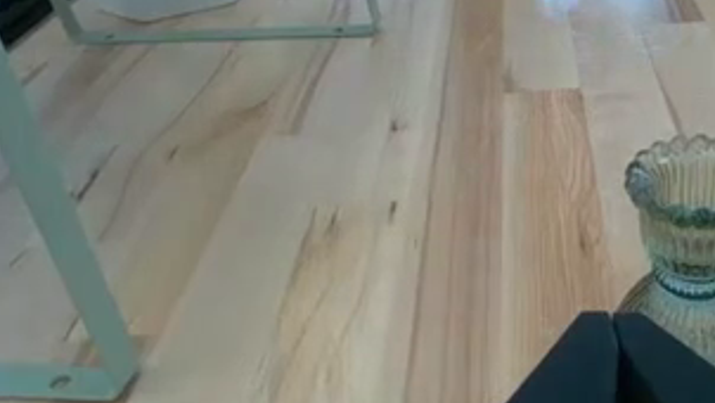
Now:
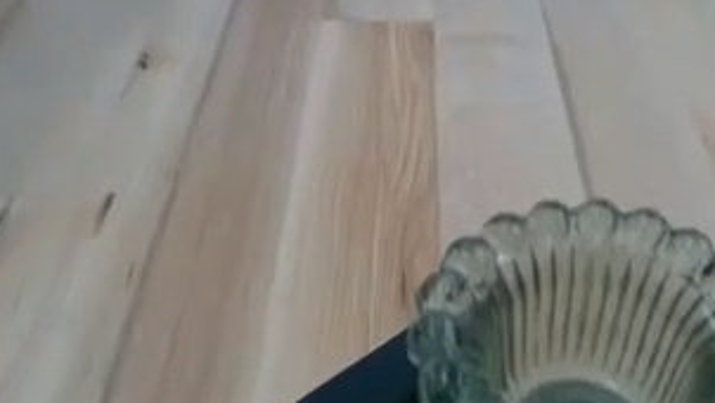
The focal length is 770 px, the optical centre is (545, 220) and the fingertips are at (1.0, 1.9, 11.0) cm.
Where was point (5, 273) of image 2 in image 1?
[344, 245]
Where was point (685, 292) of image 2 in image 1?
out of view
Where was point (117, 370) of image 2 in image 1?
[420, 296]
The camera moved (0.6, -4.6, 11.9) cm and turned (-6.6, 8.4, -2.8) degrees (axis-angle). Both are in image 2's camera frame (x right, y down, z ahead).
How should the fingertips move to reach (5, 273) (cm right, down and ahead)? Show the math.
Match in image 1: (344, 245)
Lens distortion: small
Corrected for the turn = (344, 245) rotated by (6.6, -8.4, 2.8) degrees = (218, 142)
Disparity in x = 218 - 5 = 213 px
Pixels from centre = 218 - 545 = -327 px
Depth = (focal length * move right - pixels from centre * move ahead) / disparity = (770 * 0.6 - (-327) * 11.9) / 213 = (462 - (-3891.3)) / 213 = 4353.3 / 213 = 20.4 cm
Right of the camera ≈ -14.5 cm
Down from the camera ≈ 1.4 cm
From the fingertips = (right, down, depth) - fingertips = (-14.5, 1.4, 20.4) - (1.0, 1.9, 11.0) = (-15.5, -0.5, 9.4) cm
Would closing now pinch that exact spot? no
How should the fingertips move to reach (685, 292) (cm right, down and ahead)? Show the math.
Match in image 1: out of view, so can't triangulate
Depth ≈ 9.9 cm
Right of the camera = (x - centre x) * depth / focal length = (685 - 545) * 9.9 / 770 = 1.8 cm
Down from the camera = (y - centre y) * depth / focal length = (292 - 220) * 9.9 / 770 = 0.9 cm
From the fingertips = (right, down, depth) - fingertips = (1.8, 0.9, 9.9) - (1.0, 1.9, 11.0) = (0.8, -1.0, -1.1) cm
Would closing now pinch that exact spot? maybe
